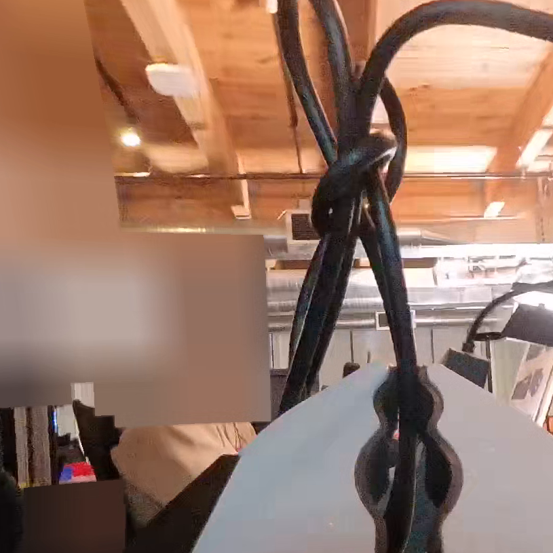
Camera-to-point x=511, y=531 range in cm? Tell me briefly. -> 6.8 centimeters, roughly.
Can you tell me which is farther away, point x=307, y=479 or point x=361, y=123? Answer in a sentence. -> The farther one is point x=361, y=123.
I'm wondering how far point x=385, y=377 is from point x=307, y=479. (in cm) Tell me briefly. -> Straight line: 3.6 centimeters.
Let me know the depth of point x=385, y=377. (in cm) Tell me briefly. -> Looks like 11.5 centimeters.
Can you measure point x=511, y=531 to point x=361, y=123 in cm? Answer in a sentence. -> I'd say 9.0 centimeters.
